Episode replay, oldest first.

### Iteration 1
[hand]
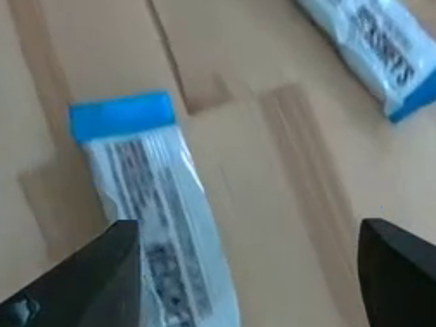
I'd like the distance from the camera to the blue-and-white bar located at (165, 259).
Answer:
16.5 cm.
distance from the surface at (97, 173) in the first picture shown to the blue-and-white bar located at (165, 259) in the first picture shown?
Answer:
3.2 cm.

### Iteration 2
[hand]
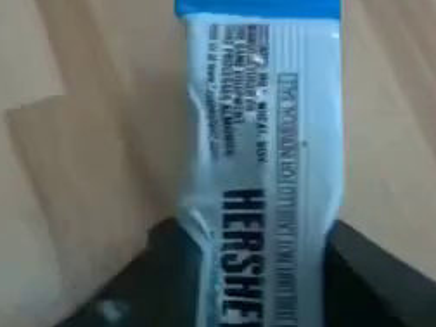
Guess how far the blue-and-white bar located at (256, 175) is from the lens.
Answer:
8.9 cm.
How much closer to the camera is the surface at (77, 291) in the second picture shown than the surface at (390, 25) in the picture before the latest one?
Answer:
9.9 cm.
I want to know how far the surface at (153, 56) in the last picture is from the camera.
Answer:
11.3 cm.
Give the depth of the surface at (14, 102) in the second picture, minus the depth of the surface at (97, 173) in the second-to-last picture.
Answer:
-5.8 cm.
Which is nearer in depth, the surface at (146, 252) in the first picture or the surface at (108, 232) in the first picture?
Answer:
The surface at (108, 232) in the first picture.
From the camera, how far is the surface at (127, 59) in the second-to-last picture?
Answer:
18.4 cm.
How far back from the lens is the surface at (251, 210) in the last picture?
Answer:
8.8 cm.
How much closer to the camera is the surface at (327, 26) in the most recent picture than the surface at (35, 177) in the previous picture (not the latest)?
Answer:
7.8 cm.
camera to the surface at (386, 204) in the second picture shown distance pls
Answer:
11.3 cm.
